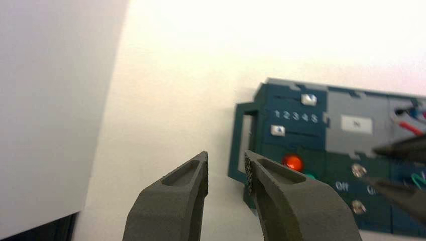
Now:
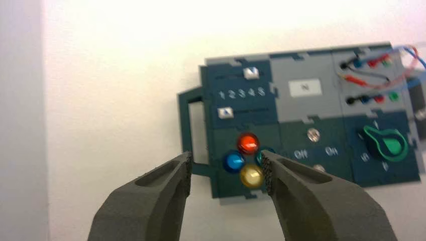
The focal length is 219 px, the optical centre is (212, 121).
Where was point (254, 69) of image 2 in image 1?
[313, 97]
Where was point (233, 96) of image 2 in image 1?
[287, 116]
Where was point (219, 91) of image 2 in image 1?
[275, 110]
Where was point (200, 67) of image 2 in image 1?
[262, 84]
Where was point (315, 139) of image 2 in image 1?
[359, 175]
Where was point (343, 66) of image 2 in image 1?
[398, 112]
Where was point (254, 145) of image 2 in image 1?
[298, 167]
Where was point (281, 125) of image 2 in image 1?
[327, 154]
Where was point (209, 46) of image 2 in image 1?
[267, 67]
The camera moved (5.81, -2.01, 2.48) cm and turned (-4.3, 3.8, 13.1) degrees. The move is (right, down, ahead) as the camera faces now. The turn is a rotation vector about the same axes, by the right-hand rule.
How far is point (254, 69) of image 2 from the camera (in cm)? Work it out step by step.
Same point in image 1: (313, 97)
Lens distortion: small
With the camera's turn undone = (313, 97) rotated by (4.3, -3.8, -13.1) degrees = (288, 61)
Parallax in x = 288 − 254 = 34 px
Pixels from centre = 288 − 212 = 76 px
Depth = (focal length × move right − pixels from centre × move ahead) ÷ parallax = (219 × 5.81 − 76 × 2.48) ÷ 34 = (1272.39 − 188.48) ÷ 34 = 1083.91 ÷ 34 = 31.9 cm
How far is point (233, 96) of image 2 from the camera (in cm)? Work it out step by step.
Same point in image 1: (287, 116)
Lens distortion: small
With the camera's turn undone = (287, 116) rotated by (4.3, -3.8, -13.1) degrees = (267, 85)
Parallax in x = 267 − 233 = 34 px
Pixels from centre = 267 − 212 = 55 px
Depth = (focal length × move right − pixels from centre × move ahead) ÷ parallax = (219 × 5.81 − 55 × 2.48) ÷ 34 = (1272.39 − 136.4) ÷ 34 = 1135.99 ÷ 34 = 33.4 cm
